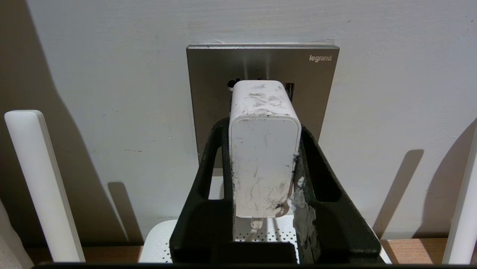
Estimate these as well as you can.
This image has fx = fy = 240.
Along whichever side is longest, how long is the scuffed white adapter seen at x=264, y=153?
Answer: About 7.3 cm.
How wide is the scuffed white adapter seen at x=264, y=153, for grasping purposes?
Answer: It measures about 3.2 cm.
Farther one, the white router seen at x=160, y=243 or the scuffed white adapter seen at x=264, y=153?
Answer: Farther: the white router
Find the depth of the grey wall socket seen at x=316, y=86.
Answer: Its depth is about 15.2 cm.
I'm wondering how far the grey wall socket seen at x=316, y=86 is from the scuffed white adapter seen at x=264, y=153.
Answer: About 6.7 cm.
